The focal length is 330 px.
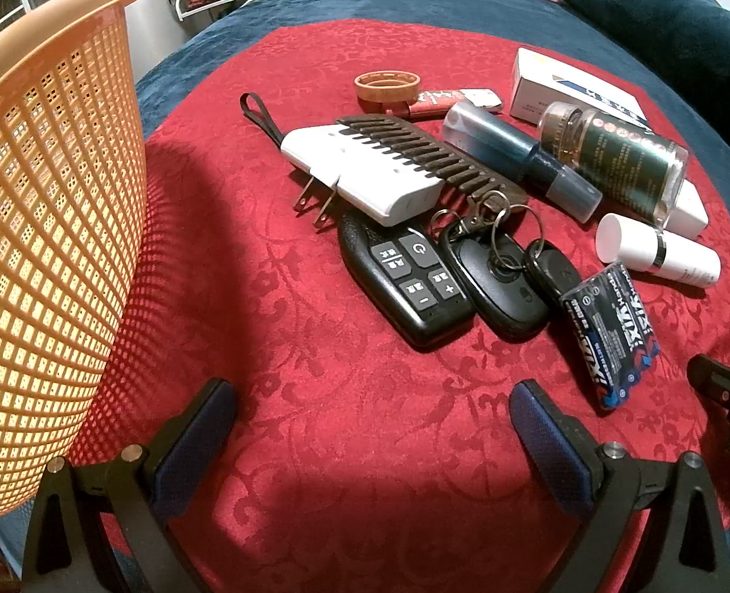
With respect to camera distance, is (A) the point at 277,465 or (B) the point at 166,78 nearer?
(A) the point at 277,465

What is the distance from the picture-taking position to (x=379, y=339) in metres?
0.102

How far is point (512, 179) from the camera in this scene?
133 mm

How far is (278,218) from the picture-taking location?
0.410 feet

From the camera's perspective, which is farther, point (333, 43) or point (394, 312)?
point (333, 43)

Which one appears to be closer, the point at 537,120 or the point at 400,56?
the point at 537,120

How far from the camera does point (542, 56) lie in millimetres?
155

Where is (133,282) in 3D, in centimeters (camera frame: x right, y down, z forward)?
(-9.6, -0.5, 11.0)

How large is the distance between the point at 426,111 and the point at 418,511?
0.184 metres

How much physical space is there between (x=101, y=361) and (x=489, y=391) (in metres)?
0.137

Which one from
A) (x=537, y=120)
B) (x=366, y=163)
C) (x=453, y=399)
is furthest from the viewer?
(x=537, y=120)

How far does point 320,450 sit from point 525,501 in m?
0.065

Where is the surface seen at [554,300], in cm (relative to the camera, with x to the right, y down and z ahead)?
(6.5, 0.2, 9.9)

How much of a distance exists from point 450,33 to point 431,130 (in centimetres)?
18.8

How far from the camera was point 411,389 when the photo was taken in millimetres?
94

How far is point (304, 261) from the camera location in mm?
116

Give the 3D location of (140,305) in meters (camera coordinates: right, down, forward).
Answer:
(-0.088, 0.004, 0.106)

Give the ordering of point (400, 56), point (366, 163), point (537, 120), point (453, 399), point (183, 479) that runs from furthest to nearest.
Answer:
point (400, 56) → point (537, 120) → point (366, 163) → point (453, 399) → point (183, 479)

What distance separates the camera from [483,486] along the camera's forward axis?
3.15 inches

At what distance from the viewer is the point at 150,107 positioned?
18.4 centimetres

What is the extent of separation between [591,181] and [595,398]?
0.317ft

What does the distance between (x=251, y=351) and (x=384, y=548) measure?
7.4cm

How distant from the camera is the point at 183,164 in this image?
142 millimetres
